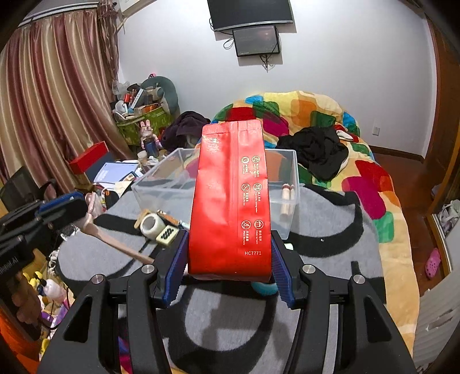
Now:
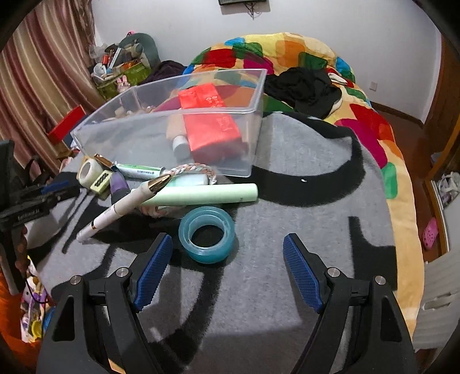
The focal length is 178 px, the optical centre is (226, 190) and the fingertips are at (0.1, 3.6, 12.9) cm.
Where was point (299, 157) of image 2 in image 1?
[318, 223]
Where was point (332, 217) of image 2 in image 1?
[341, 262]
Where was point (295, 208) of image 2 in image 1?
[317, 258]
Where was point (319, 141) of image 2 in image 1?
[332, 209]
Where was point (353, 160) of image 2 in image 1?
[355, 222]
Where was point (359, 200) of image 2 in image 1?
[359, 249]
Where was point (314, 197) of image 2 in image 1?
[329, 250]
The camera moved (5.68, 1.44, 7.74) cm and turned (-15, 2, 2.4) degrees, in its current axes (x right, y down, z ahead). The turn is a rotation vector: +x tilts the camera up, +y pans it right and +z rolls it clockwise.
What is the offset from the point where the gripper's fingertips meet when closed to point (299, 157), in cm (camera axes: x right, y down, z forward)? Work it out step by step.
Same point in image 1: (318, 223)
Lens distortion: too large to triangulate
Estimated depth ≈ 18.0 cm
Right of the camera ≈ 8.0 cm
Down from the camera ≈ -3.6 cm
Offset = (right, down, depth) − fingertips = (8.0, -3.6, 18.0) − (0.1, 3.6, 12.9) = (7.9, -7.2, 5.1) cm
Between the fingers? no
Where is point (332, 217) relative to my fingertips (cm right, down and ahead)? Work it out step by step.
Same point in image 1: (341, 262)
Lens distortion: too large to triangulate
Estimated depth ≈ 13.0 cm
Right of the camera ≈ 9.0 cm
Down from the camera ≈ 2.2 cm
Offset = (right, down, depth) − fingertips = (9.0, 2.2, 13.0) − (0.1, 3.6, 12.9) = (8.9, -1.4, 0.1) cm
Between the fingers? no
